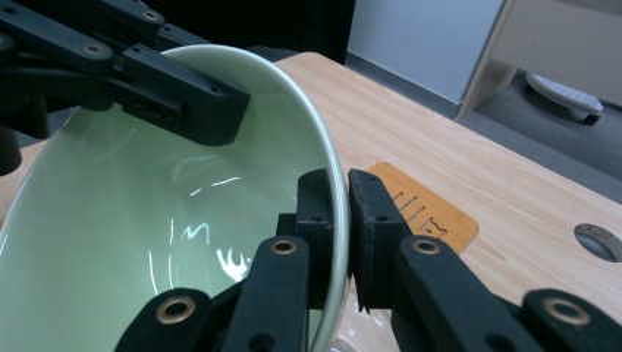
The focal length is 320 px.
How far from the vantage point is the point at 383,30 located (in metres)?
1.686

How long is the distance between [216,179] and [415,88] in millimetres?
1715

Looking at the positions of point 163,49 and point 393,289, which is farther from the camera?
point 163,49

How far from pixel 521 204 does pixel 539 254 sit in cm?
7.0

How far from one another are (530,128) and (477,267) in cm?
157.9

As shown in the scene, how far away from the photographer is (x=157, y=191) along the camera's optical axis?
15.9 cm

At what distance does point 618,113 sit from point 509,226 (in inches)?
78.23

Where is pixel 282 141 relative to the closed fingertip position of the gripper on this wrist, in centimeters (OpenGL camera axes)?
(-2.0, 2.2, -1.7)

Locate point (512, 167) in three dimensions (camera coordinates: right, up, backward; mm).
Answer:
(274, 12, -425)

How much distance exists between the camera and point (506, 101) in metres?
1.725

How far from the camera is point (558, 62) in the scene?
1.203 meters

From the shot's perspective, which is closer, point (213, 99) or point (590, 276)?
point (213, 99)

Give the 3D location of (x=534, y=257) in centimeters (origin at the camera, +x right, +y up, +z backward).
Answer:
(23.3, -8.4, -32.6)

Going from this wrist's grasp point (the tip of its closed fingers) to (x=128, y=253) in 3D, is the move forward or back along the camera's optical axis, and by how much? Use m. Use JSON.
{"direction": "forward", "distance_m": 0.037}

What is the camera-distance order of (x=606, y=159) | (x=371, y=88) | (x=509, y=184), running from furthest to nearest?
1. (x=606, y=159)
2. (x=371, y=88)
3. (x=509, y=184)

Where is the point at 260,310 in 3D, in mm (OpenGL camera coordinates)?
(-8, -21, -50)

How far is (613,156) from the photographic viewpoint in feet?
4.683

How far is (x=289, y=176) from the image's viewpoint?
0.143 metres

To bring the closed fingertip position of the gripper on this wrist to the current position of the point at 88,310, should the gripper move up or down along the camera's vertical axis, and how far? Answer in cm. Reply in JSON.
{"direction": "down", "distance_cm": 4.4}

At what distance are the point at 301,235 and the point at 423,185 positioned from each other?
1.128ft

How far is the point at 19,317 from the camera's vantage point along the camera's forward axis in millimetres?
105

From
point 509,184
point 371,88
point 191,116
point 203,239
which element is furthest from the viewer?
point 371,88

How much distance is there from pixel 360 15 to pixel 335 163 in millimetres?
1911

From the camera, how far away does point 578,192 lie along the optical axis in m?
0.398

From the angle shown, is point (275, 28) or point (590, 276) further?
point (275, 28)

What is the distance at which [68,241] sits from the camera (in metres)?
0.129

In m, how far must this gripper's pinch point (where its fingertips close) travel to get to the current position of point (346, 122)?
0.382
